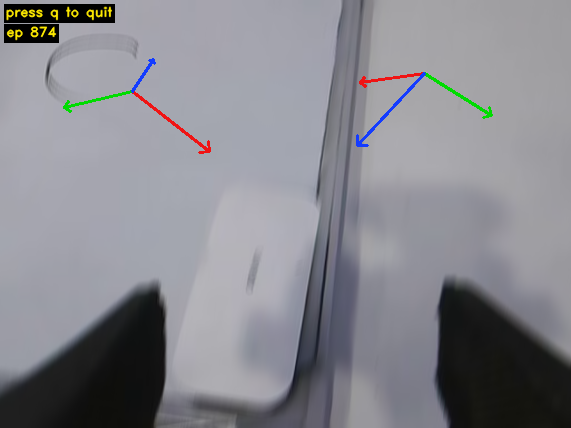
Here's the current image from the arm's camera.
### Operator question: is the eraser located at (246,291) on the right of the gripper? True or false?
False

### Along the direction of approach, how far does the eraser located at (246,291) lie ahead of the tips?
14.4 centimetres

